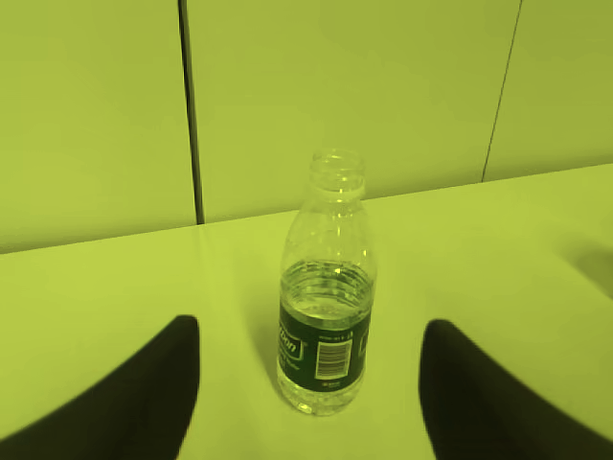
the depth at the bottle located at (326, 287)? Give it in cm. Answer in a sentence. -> It's 27.1cm away.
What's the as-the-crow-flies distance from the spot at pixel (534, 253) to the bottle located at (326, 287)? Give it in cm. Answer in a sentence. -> It's about 32.2cm.
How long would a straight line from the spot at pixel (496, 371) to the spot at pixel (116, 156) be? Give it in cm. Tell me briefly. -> Roughly 45.1cm.
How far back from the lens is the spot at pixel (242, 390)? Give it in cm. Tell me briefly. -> About 32.6cm.
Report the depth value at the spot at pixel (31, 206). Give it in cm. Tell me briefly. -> Maybe 46.9cm.
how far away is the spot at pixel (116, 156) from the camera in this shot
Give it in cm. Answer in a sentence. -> It's about 47.3cm away.
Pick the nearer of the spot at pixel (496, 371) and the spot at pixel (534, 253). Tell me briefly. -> The spot at pixel (496, 371).
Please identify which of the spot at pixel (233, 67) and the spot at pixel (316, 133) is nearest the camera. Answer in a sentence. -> That would be the spot at pixel (233, 67).
